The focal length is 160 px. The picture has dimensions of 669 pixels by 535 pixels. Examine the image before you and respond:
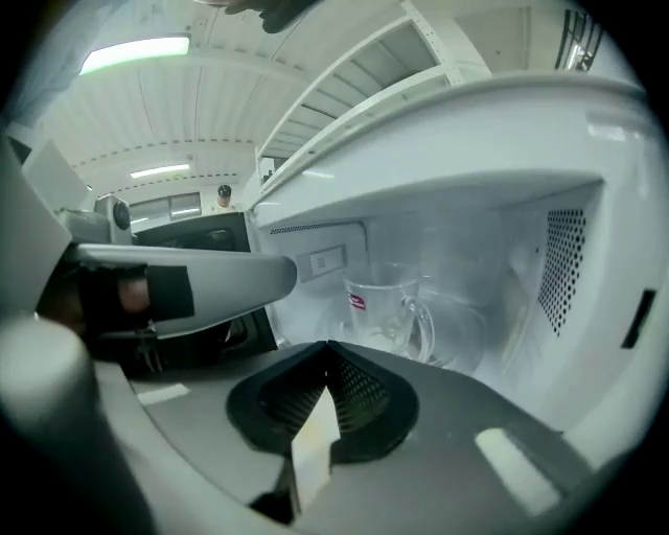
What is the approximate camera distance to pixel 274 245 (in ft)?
0.757

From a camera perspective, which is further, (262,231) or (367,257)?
(367,257)

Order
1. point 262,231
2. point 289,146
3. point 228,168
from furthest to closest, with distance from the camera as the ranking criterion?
1. point 228,168
2. point 289,146
3. point 262,231

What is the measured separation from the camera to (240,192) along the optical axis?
4.079m

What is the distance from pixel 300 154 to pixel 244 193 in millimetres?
4227

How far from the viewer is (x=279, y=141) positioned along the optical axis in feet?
4.348

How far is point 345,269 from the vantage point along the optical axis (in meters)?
0.377

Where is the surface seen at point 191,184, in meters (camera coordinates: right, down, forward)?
(-3.753, -2.162, 3.173)

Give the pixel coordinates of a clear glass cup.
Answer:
[382,308]

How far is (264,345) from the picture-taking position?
247 mm

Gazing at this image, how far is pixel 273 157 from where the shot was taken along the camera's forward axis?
1638 mm

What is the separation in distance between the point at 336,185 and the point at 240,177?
5.437 metres

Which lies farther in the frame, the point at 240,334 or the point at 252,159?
the point at 252,159

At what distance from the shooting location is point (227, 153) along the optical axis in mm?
2433

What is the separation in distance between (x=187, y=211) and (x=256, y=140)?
2710mm

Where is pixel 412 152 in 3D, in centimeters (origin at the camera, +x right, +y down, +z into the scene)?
(3.2, -4.4, 5.1)

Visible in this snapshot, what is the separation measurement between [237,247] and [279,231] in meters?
0.066

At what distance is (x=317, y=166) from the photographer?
0.088 meters
